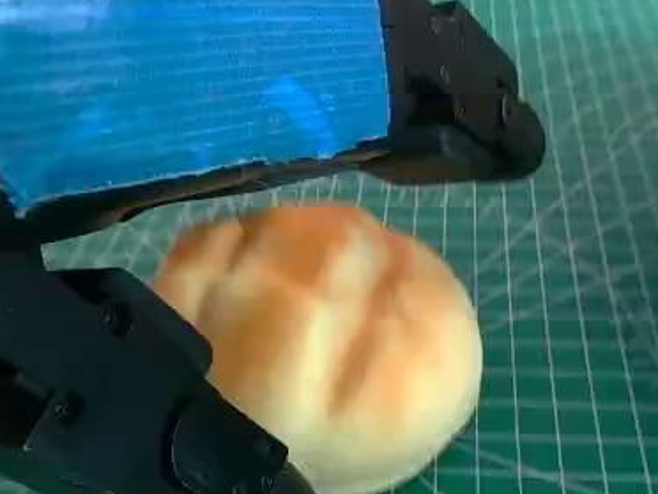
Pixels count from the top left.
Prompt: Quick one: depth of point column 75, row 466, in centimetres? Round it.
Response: Its depth is about 8 centimetres.

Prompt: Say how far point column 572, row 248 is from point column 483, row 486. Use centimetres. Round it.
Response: Roughly 8 centimetres in a straight line.

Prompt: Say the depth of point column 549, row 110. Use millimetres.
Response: Point column 549, row 110 sits about 259 millimetres away.

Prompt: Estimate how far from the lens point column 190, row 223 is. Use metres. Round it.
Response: It's 0.23 metres away.

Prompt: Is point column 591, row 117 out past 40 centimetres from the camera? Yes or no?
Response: No

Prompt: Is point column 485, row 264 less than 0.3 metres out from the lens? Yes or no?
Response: Yes

